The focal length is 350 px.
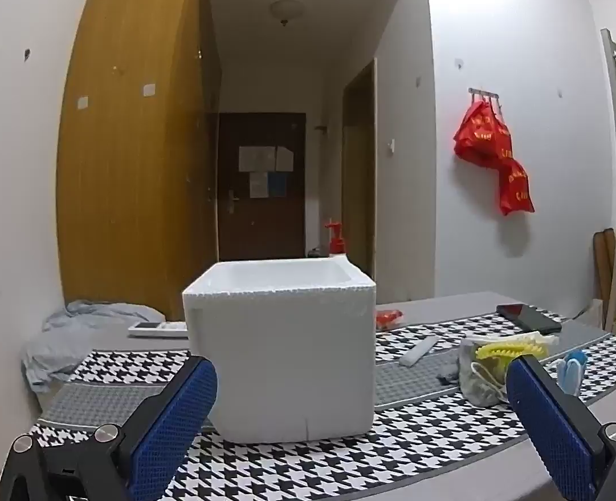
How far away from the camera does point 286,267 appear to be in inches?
18.26

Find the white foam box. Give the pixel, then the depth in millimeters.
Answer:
(281, 349), 306 millimeters

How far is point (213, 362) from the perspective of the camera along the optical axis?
30.3 centimetres

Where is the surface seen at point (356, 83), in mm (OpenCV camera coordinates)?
(366, -1394, 2671)

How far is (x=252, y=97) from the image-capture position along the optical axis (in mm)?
3932

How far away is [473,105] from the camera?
1541mm

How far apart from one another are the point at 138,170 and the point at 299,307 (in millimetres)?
1447

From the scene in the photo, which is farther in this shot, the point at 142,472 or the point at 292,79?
the point at 292,79

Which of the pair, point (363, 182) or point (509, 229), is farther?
point (363, 182)

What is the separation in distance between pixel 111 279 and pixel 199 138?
145.1 cm

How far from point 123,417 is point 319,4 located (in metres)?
2.934

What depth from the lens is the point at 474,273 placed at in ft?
5.513

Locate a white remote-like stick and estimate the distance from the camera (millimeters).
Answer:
(419, 350), 512 millimeters

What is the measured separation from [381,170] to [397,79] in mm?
623

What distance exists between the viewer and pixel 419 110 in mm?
1707

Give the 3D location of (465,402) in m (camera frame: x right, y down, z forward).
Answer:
(0.185, 0.186, 0.365)

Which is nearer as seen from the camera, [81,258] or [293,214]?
[81,258]

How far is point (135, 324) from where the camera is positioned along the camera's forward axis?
2.112 ft

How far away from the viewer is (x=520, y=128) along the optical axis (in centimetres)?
163.3
